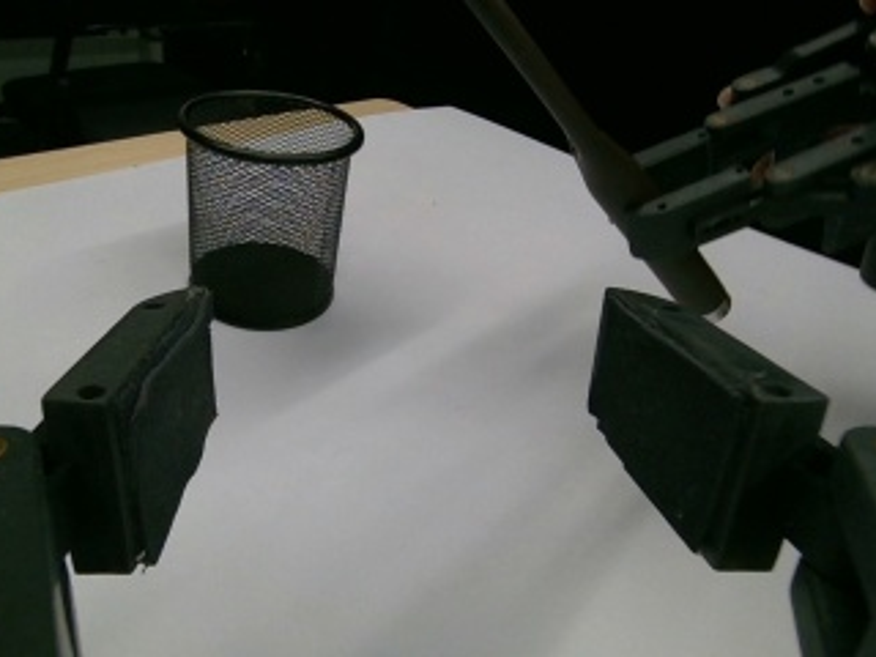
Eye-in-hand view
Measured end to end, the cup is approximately 12.8cm.
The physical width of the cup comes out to 7.6cm.
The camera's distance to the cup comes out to 27.6cm.
